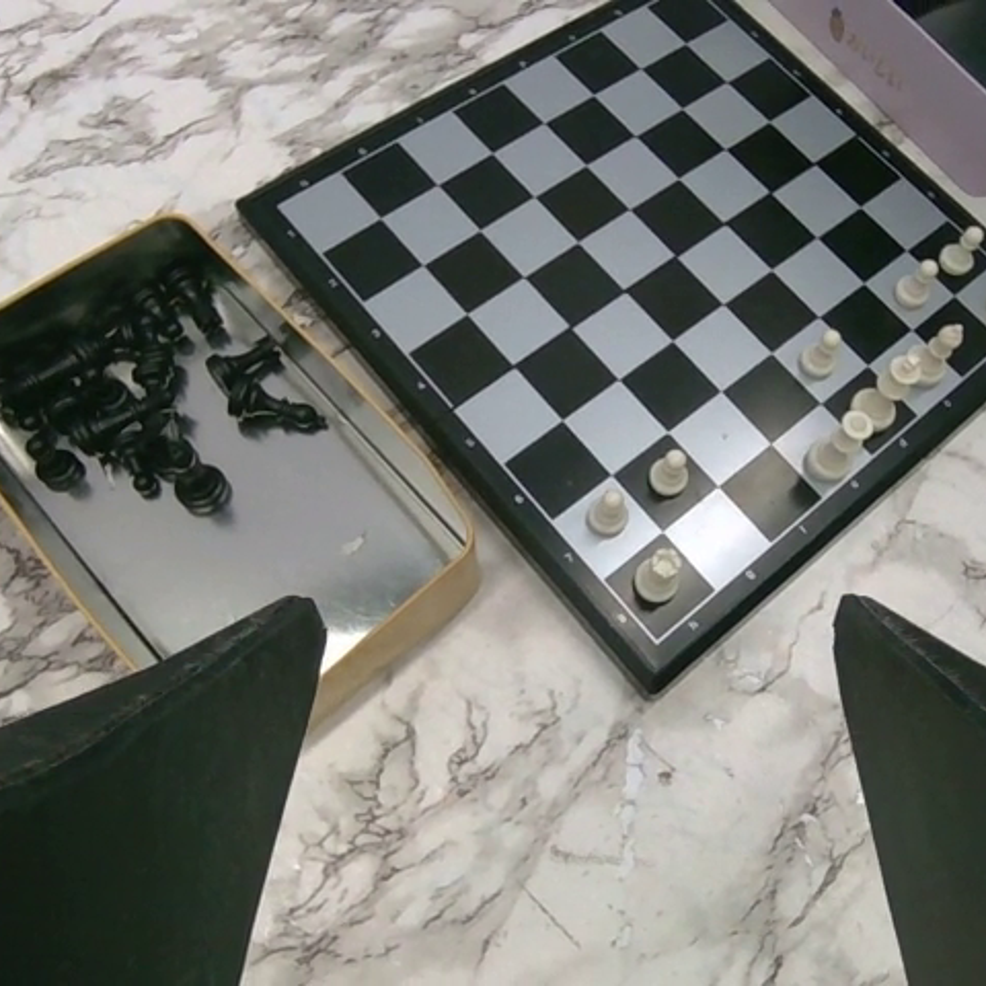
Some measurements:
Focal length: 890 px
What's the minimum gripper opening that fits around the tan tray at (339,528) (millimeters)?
132 mm

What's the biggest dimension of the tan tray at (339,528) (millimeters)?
200 mm

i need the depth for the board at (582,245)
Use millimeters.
406 mm

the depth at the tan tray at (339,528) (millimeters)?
360 mm

